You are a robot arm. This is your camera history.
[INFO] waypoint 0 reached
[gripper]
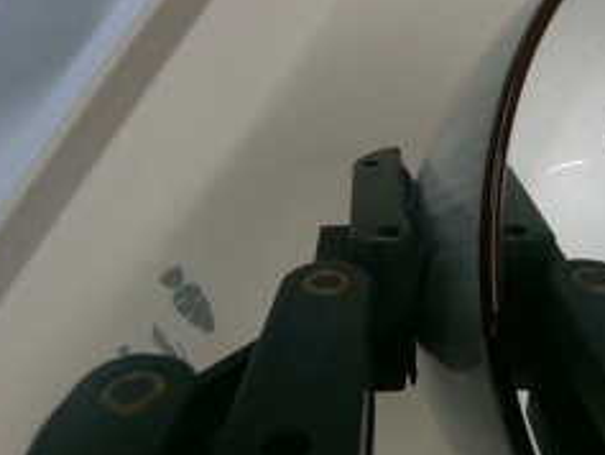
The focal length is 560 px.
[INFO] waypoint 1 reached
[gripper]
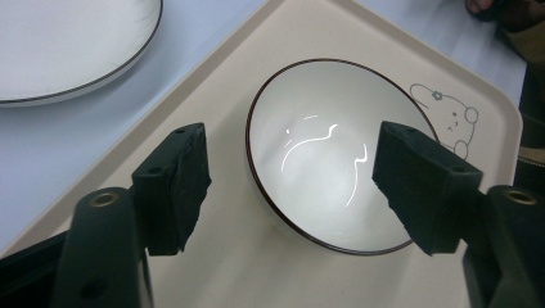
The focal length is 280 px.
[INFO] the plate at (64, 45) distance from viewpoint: 0.209 metres.
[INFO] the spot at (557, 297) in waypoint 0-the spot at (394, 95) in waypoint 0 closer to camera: The spot at (557, 297) in waypoint 0.
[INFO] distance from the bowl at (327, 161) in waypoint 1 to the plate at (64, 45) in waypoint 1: 0.218 metres.
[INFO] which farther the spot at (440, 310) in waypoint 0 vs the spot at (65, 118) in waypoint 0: The spot at (65, 118) in waypoint 0.
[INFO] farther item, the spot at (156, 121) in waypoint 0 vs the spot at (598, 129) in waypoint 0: The spot at (156, 121) in waypoint 0.
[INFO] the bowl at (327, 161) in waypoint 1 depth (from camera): 0.218 metres.
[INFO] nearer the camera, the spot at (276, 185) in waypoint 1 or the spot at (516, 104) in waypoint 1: The spot at (276, 185) in waypoint 1.
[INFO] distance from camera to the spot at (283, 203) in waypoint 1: 0.200 metres.
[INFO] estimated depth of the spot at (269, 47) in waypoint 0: 0.156 metres.
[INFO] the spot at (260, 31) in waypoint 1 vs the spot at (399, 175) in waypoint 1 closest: The spot at (399, 175) in waypoint 1.
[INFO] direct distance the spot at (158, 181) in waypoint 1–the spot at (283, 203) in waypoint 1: 0.136 metres.
